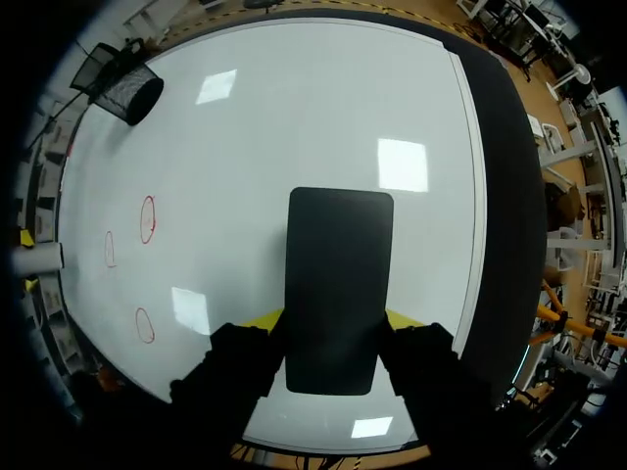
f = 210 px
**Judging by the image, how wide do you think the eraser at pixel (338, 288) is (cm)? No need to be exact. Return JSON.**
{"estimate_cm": 5}

